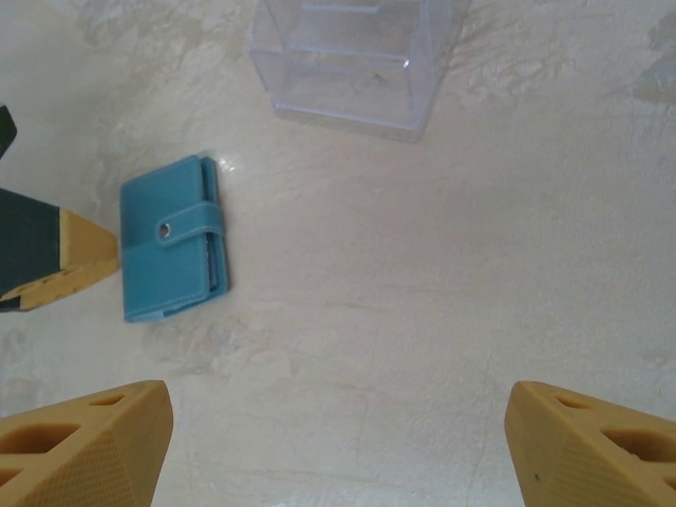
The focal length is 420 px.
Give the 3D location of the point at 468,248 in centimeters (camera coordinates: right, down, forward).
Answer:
(6.9, -0.1, 21.7)

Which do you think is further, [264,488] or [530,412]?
[264,488]

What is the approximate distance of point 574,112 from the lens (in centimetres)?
20.9

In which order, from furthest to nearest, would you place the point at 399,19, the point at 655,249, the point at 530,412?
the point at 399,19 > the point at 655,249 > the point at 530,412

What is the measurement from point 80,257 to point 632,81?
1.004ft

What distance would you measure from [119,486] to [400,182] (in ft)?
0.654

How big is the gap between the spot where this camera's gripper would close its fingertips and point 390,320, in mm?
136

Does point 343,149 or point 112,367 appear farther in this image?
point 112,367

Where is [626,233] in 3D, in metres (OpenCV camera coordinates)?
(0.134, -0.008, 0.190)

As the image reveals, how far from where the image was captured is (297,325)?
24.8 cm

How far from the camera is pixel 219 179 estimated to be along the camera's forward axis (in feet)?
0.967

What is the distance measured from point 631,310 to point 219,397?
8.97 inches

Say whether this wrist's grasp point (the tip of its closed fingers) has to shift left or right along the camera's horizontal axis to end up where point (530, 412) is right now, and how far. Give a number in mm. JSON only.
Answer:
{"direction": "right", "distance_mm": 39}

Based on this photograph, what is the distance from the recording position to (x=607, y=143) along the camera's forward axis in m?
0.200

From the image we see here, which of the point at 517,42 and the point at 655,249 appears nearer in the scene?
the point at 655,249

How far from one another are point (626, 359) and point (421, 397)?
9.3 cm

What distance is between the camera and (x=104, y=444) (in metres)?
0.070

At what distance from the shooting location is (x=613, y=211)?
194 mm

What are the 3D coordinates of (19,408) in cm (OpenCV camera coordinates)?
(-25.4, 12.7, 33.2)

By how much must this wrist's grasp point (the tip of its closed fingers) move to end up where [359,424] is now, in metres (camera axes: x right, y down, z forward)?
(0.012, 0.059, 0.128)

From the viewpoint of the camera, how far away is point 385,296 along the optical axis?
0.230 meters

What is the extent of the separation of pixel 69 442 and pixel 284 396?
0.185 m

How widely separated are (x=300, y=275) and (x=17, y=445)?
0.187m

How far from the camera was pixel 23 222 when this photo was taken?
222 millimetres

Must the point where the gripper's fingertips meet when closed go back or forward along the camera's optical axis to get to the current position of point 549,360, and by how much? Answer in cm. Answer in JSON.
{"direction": "forward", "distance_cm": 9.9}

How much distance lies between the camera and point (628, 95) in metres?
0.201

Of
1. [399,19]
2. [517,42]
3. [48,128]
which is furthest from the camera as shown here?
[48,128]
